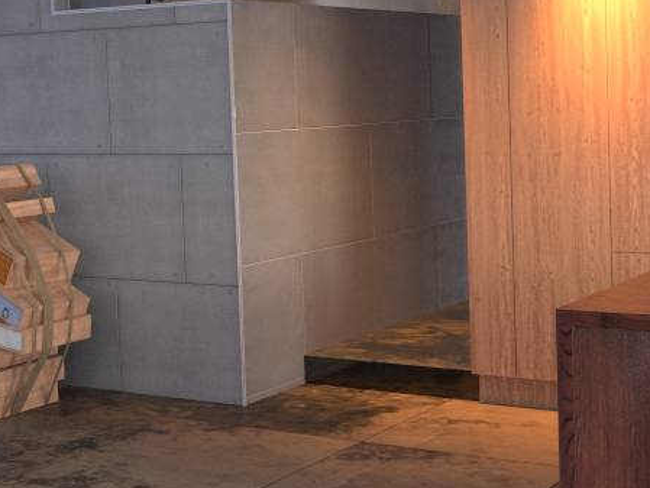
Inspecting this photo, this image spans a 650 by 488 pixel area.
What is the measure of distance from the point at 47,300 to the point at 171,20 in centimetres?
160

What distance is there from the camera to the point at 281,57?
7.07 metres

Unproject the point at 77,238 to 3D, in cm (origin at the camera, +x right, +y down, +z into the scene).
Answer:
(-140, -4, 749)

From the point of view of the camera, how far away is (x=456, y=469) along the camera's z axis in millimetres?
5582

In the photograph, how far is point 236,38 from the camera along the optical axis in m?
6.75

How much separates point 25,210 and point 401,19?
2.63 m

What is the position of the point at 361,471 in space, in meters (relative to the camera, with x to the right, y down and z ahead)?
(0.16, 0.98, 5.65)

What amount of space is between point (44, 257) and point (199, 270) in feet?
2.64

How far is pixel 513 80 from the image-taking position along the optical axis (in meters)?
6.34

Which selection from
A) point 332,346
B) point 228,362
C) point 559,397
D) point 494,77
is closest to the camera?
point 559,397

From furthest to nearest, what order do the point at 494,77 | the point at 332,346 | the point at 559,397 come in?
the point at 332,346 > the point at 494,77 > the point at 559,397

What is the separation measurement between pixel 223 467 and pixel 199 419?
2.94 feet

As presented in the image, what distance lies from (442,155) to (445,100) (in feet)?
1.23

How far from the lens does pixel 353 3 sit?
799 cm

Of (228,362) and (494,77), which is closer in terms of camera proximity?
(494,77)

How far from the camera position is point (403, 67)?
8.13m

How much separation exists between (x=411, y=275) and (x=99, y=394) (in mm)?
2124

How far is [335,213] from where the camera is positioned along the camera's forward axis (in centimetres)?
756

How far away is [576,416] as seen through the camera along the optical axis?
3936 millimetres

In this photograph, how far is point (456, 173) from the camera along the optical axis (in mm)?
8752

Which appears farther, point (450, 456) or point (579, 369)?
point (450, 456)

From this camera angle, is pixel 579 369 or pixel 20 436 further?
pixel 20 436

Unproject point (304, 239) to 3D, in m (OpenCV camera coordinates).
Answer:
(-0.11, -0.03, 7.32)
